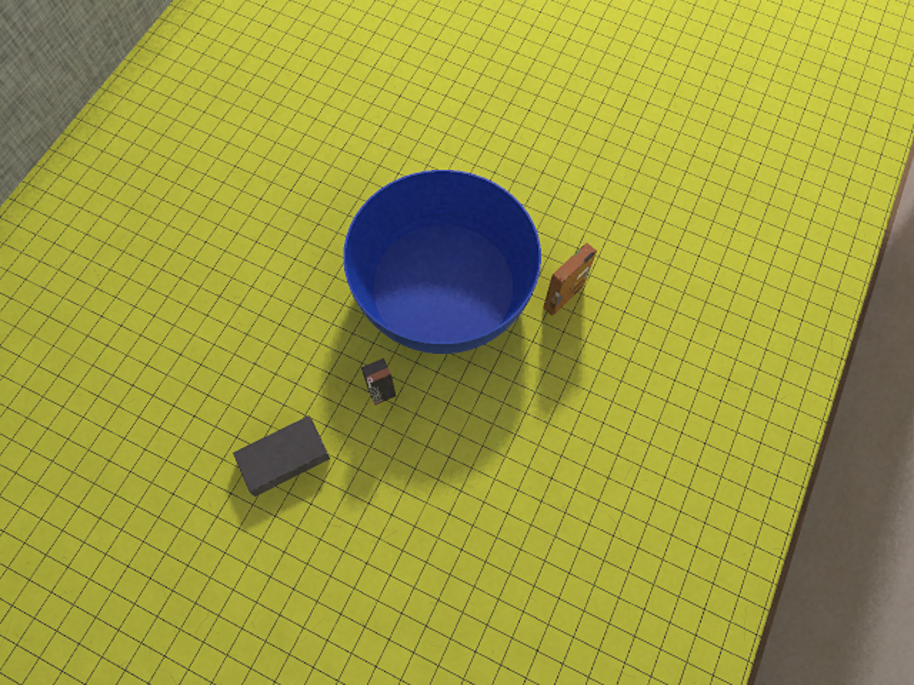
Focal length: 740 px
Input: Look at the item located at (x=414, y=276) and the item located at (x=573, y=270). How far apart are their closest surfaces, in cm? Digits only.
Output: 1.1
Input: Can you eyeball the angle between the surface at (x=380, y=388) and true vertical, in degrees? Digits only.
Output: 0
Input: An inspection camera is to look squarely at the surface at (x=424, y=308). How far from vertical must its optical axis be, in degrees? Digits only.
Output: 0
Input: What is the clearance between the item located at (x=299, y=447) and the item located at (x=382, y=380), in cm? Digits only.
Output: 5.7
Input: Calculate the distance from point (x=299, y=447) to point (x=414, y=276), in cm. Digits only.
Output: 20.2
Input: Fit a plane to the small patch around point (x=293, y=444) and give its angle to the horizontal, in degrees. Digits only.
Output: 0
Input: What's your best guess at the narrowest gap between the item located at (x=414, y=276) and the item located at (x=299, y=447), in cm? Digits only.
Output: 9.8
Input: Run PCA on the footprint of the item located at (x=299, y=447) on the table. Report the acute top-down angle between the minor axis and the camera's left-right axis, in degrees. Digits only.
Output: 61
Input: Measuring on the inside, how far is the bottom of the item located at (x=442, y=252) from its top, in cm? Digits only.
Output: 6.7
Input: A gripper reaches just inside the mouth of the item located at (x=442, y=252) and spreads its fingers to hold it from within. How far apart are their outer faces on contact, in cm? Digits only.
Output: 17.4
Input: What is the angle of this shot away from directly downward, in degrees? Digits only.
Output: 22
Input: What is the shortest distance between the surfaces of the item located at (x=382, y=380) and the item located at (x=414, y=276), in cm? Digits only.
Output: 2.1
